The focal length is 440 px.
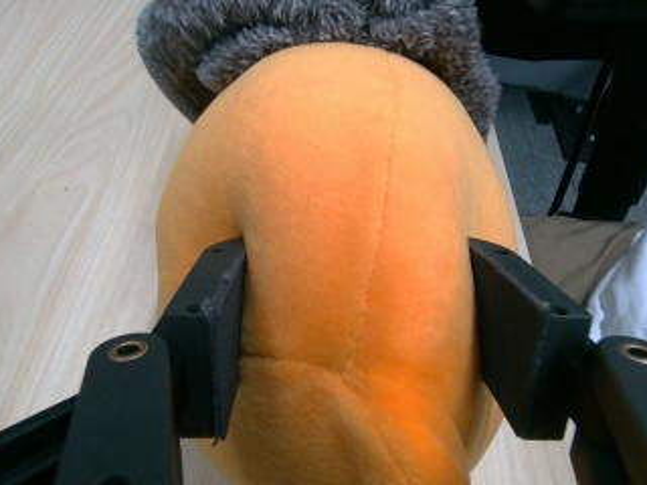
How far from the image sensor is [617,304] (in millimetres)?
287

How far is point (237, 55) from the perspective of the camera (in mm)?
140

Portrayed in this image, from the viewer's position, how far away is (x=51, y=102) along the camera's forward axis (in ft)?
0.895

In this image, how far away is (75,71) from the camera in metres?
0.294

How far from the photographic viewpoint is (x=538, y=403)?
0.072 meters

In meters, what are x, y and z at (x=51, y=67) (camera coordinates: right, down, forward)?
(-0.188, -0.121, 0.295)

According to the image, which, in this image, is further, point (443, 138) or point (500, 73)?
point (500, 73)

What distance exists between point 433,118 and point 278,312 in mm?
54

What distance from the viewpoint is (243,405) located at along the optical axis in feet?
0.285

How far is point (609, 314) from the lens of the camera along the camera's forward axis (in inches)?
11.34

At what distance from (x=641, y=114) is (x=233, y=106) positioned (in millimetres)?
455

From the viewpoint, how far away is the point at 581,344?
0.228 ft

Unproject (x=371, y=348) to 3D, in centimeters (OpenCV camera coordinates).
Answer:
(0.9, 2.0, 8.2)

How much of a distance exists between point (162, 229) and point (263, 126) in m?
0.043

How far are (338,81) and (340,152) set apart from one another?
0.018 meters

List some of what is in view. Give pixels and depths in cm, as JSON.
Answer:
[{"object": "orange plush", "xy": [352, 263], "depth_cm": 8.4}]

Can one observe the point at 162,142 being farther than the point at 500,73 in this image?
No

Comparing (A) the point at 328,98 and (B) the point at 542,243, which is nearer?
(A) the point at 328,98
